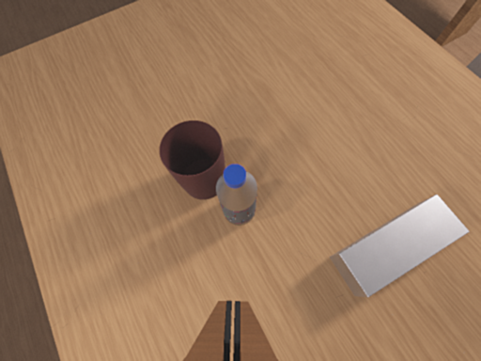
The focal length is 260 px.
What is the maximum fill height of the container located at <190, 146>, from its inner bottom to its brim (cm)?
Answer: 12.8
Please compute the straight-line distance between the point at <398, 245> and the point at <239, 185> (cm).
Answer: 28.0
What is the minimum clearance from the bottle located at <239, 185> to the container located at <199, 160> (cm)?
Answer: 1.5
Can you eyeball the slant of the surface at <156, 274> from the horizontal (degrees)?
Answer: 0
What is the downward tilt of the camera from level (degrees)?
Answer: 68
